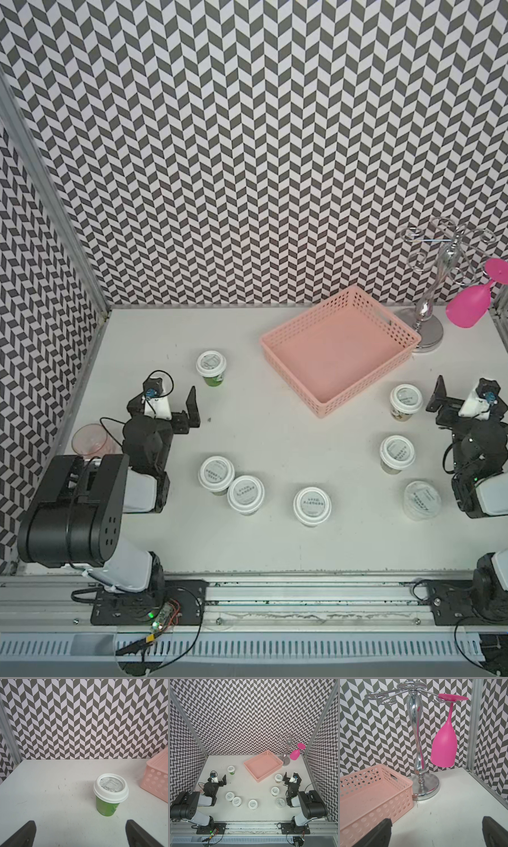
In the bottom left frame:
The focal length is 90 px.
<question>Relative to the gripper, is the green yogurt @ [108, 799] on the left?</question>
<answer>No</answer>
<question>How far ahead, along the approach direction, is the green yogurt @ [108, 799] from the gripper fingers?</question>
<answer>7.3 centimetres</answer>
